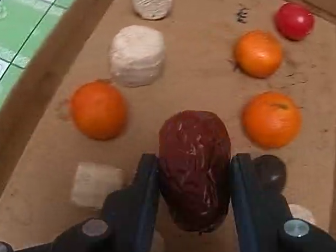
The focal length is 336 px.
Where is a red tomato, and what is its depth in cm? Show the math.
Position in the image: (294, 21)
Endpoints: (277, 10), (310, 33)
Apparent span = sqrt((310 - 277)^2 + (33 - 10)^2) = 40 px
Real span ≈ 3.2 cm
Depth = focal length * real span / apparent span = 336 * 3.2 / 40 = 26.9 cm
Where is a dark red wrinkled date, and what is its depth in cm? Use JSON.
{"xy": [193, 171], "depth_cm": 10.5}
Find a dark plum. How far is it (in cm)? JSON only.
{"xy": [270, 172], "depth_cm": 17.4}
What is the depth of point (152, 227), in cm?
9.1
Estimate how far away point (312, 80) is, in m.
0.25
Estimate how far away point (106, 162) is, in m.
0.18
